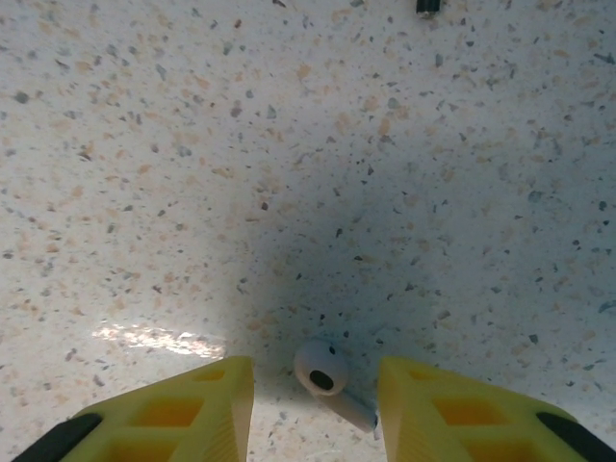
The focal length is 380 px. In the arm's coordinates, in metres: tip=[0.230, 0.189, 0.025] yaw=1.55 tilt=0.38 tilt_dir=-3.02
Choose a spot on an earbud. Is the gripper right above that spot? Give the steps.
Earbud: pixel (320, 366)
Spot straight below the gripper: (315, 368)
Offset right in the picture ≈ 0.001 m
Offset up in the picture ≈ 0.001 m
Picture right, in the arm's axes = (cos(yaw), sin(yaw)) = (cos(1.55), sin(1.55)) = (0.021, 1.000)
Picture up, in the arm's axes = (-sin(yaw), cos(yaw)) = (-1.000, 0.021)
Move = offset right × picture right + offset up × picture up = 0.001 × (0.021, 1.000) + 0.001 × (-1.000, 0.021) = (-0.001, 0.001) m
Goal = tip + move = (0.230, 0.189) + (-0.001, 0.001) = (0.229, 0.190) m
Length of the move = √((-0.001)² + 0.001²) = 0.001 m
Lined up (within 0.02 m)? 0.001 < 0.02, so yes
